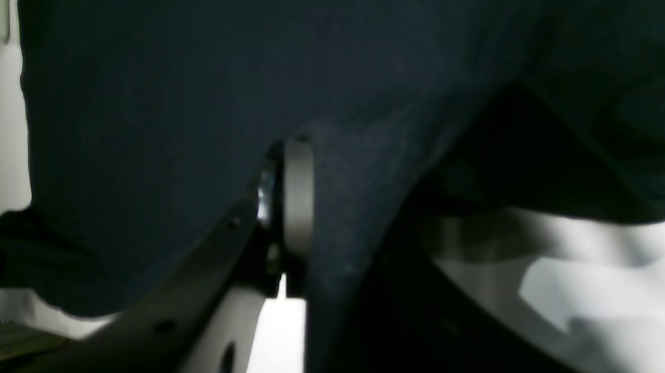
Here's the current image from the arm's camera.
Measured from the camera, point [635, 279] is 15 cm away.
From where the picture was taken, the T-shirt near [182, 93] is about 29 cm away.
The straight-line distance between point [635, 279] and point [124, 6] is 44 cm.
